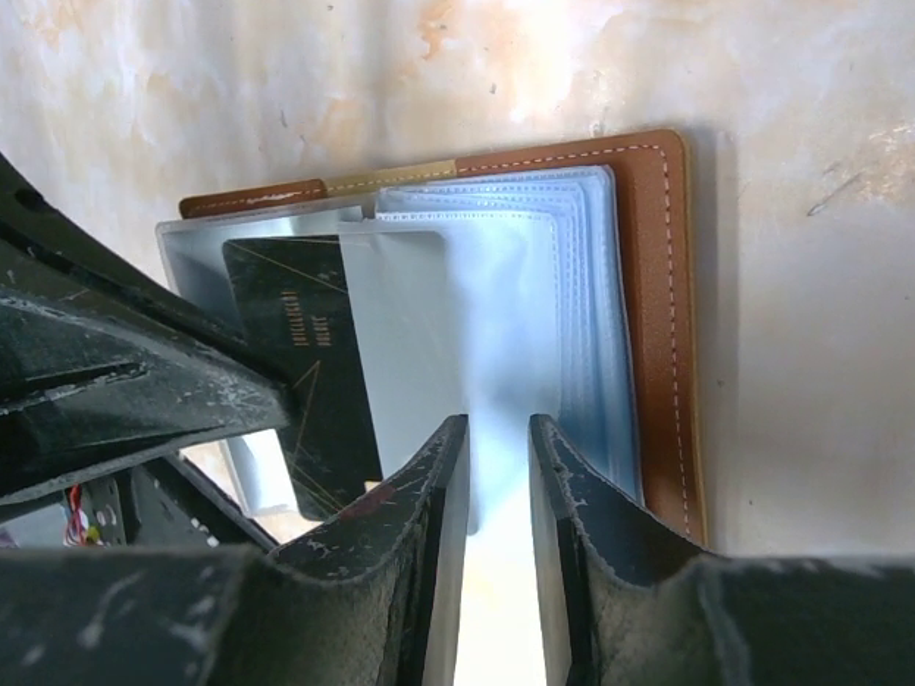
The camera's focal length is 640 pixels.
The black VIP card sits 6 inches from the camera.
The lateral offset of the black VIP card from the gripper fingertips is 2 inches left.
